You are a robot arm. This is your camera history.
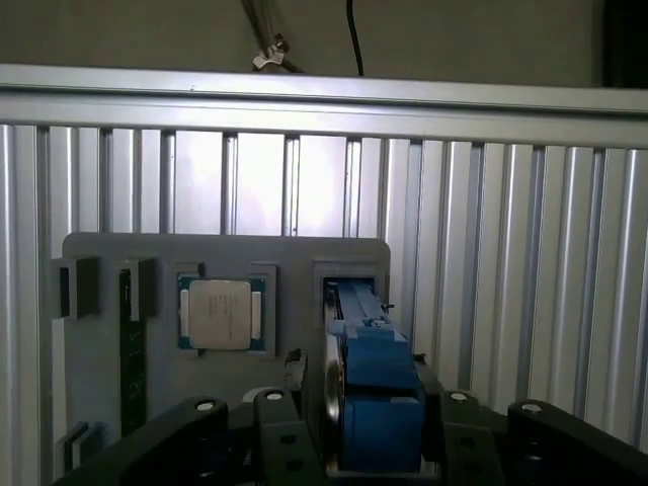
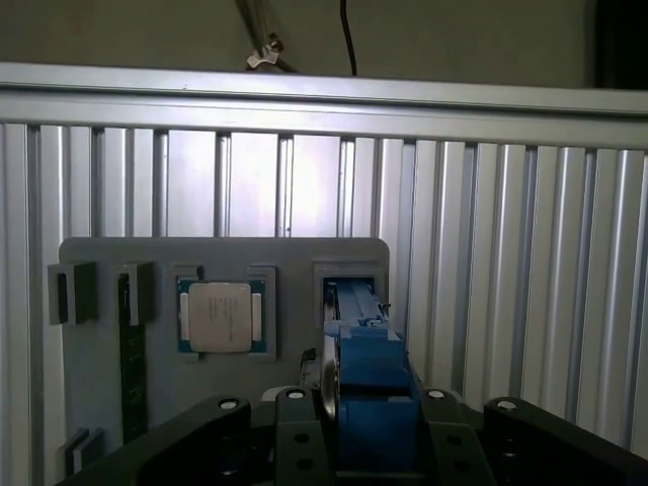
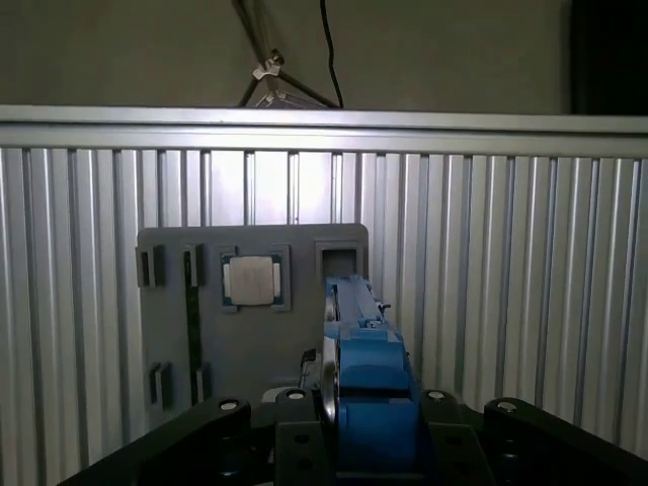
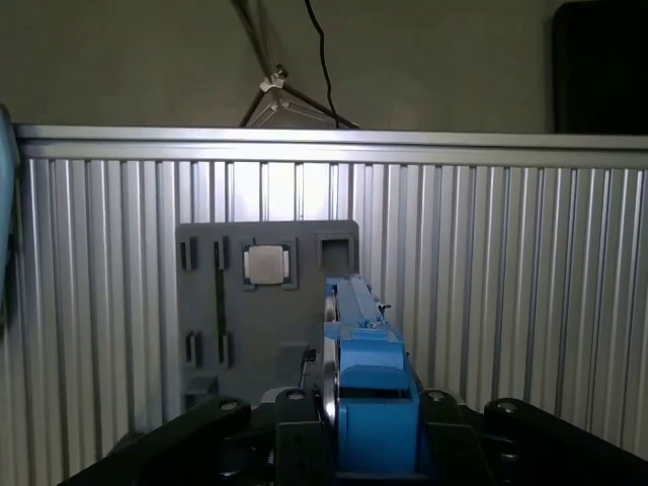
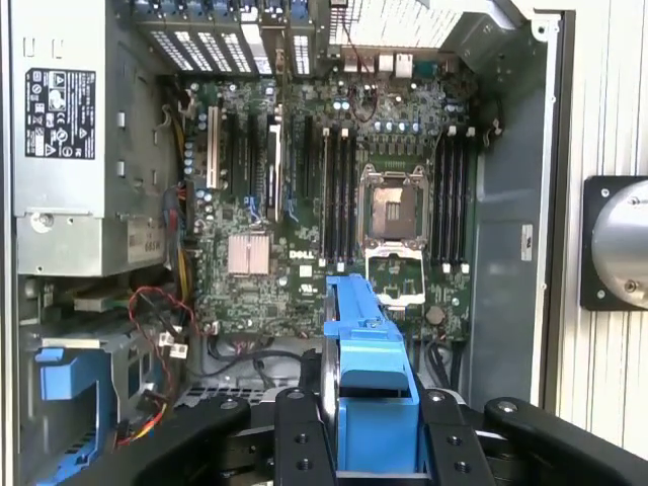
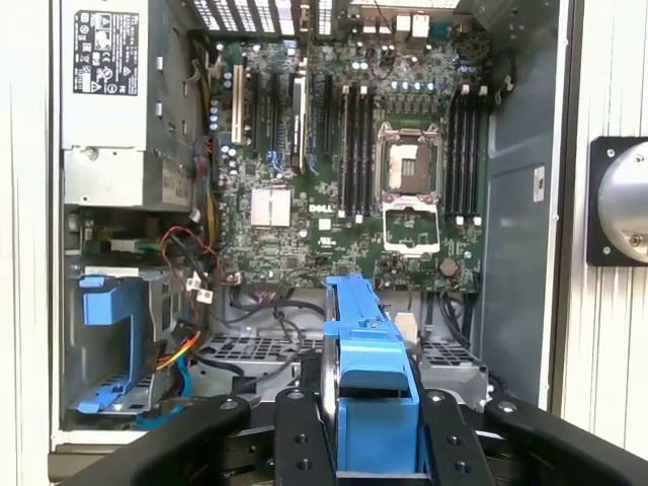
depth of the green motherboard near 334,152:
45.6 centimetres
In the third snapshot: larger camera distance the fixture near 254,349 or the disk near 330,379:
the fixture
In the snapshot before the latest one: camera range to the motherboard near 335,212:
43.6 centimetres
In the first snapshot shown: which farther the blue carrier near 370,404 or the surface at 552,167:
the surface at 552,167
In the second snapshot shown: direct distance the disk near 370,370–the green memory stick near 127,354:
18.6 centimetres
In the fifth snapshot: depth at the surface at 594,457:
8.1 centimetres
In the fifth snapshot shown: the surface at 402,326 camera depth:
44.8 centimetres
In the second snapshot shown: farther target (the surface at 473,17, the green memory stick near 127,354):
the surface at 473,17
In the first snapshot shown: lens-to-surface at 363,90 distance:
24.9 centimetres
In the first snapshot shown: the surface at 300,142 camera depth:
25.3 centimetres
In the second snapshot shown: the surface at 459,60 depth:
90.3 centimetres
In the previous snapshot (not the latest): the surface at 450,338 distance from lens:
45.1 centimetres
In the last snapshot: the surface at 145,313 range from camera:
38.3 centimetres
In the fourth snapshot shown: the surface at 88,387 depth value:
46.3 centimetres
